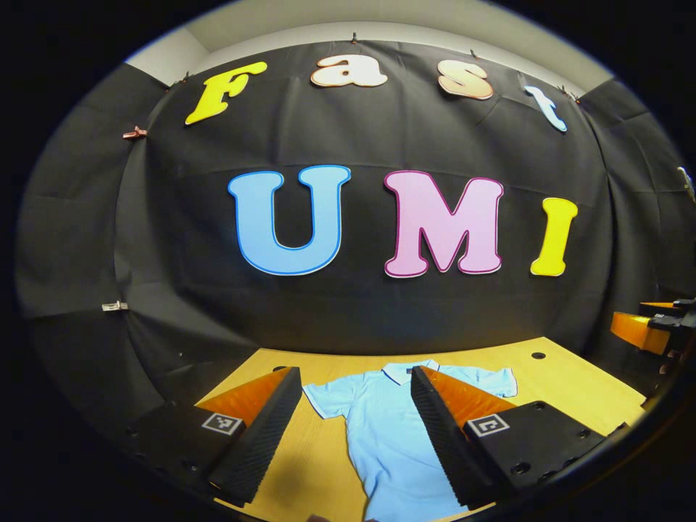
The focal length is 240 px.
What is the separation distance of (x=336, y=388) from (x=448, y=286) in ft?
1.45

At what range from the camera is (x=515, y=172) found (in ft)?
1.74

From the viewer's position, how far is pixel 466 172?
1.784 feet

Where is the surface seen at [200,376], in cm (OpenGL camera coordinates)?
(-50.5, -43.5, -57.2)

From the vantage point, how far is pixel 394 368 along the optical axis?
1.943 ft

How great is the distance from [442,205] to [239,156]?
0.59 metres

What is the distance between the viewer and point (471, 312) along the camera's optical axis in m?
0.62

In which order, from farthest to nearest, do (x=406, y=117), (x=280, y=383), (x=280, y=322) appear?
(x=280, y=322)
(x=406, y=117)
(x=280, y=383)

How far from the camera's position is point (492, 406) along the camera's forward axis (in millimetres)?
76

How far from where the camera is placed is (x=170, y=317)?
56.6cm

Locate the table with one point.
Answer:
(570,395)

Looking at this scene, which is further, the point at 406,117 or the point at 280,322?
the point at 280,322

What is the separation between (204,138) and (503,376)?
122.3cm

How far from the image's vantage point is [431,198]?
22.04 inches

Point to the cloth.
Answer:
(394, 425)

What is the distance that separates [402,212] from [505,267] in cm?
37.3

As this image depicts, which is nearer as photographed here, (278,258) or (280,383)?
(280,383)

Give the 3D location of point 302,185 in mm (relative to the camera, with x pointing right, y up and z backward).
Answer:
(-120, 226, -573)

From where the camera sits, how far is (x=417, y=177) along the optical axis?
0.55 m
